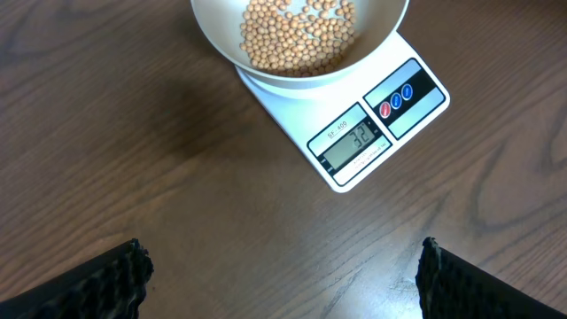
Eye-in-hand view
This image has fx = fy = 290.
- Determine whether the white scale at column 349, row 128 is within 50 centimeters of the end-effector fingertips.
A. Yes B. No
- A.
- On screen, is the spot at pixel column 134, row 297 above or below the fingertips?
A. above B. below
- B.
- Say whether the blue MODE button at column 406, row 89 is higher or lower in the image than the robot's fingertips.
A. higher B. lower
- A.
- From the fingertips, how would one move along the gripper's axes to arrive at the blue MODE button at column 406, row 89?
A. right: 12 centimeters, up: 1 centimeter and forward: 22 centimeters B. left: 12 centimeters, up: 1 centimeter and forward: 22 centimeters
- A.
